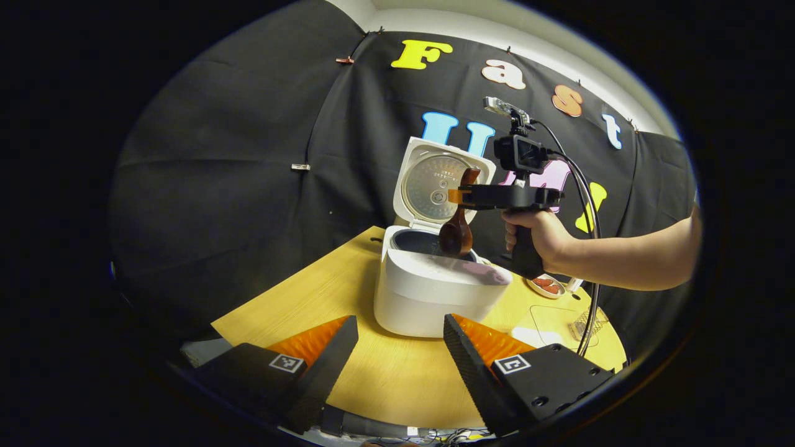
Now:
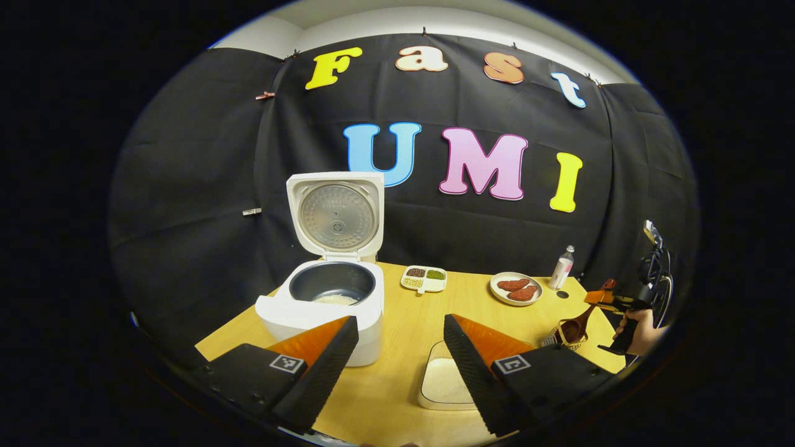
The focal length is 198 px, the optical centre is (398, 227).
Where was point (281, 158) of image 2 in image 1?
[346, 123]
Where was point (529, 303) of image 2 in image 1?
[556, 297]
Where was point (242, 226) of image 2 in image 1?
[286, 180]
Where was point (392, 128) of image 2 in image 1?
[470, 125]
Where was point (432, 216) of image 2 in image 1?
[487, 210]
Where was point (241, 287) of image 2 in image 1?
[265, 247]
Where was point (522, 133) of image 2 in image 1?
[569, 159]
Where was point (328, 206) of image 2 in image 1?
[439, 175]
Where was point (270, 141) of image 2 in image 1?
[339, 103]
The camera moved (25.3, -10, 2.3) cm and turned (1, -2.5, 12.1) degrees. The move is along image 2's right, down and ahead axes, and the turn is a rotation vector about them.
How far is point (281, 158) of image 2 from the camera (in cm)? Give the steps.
In image 1: (346, 123)
Lens distortion: too large to triangulate
Estimated depth ~ 77.0 cm
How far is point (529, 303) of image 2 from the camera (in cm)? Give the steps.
In image 1: (556, 297)
Lens distortion: too large to triangulate
Estimated depth ~ 47.6 cm
